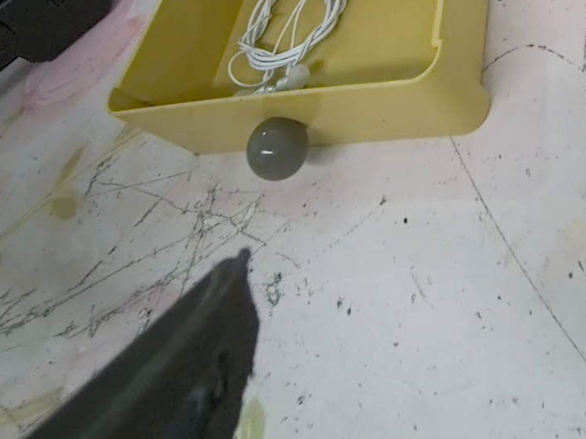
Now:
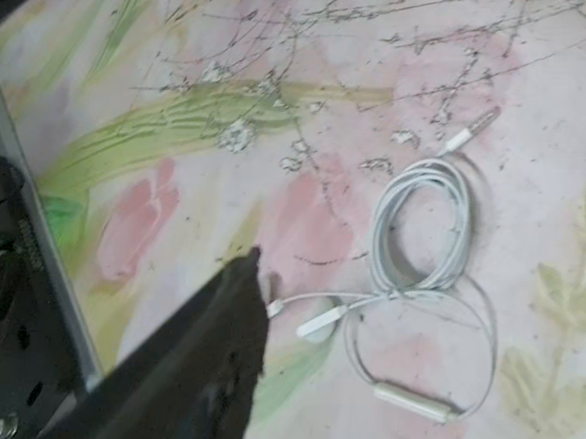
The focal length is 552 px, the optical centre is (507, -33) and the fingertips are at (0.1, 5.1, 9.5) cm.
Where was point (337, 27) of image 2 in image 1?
[7, 340]
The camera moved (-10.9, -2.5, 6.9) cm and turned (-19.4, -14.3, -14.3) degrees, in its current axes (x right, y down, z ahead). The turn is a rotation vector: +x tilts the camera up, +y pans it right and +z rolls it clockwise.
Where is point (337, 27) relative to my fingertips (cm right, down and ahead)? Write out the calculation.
Match in image 1: (7, 340)
Lens distortion: small
Corrected for the turn = (7, 340) rotated by (19.4, 14.3, 14.3) degrees = (216, -5)
Parallax in x = 216 - 337 = -121 px
Pixels from centre = 216 - 507 = -291 px
Depth = (focal length · move right - pixels from centre · move ahead) / parallax = (552 · (-10.9) - (-291) · 6.9) / (-121) = (-6016.8 - (-2007.9)) / (-121) = -4008.9 / (-121) = 33.1 cm
Right of the camera ≈ -10.2 cm
Down from the camera ≈ 3.4 cm
From the fingertips = (right, down, depth) - fingertips = (-10.2, 3.4, 33.1) - (0.1, 5.1, 9.5) = (-10.3, -1.7, 23.6) cm
Would the fingertips close on that exact spot? no
